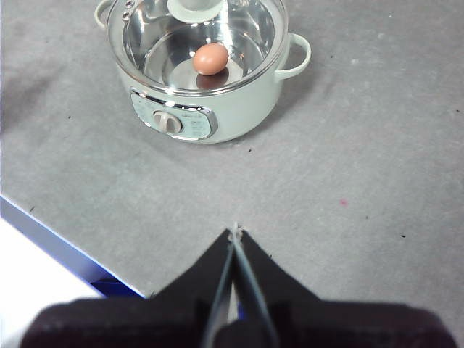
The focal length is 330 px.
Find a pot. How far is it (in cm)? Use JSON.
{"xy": [191, 106], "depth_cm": 40.3}
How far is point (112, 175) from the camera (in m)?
0.49
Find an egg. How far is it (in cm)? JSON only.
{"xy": [212, 56], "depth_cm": 47.9}
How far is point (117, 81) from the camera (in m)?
0.56
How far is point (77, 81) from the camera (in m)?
0.56
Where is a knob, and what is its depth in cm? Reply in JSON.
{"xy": [168, 123], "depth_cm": 42.4}
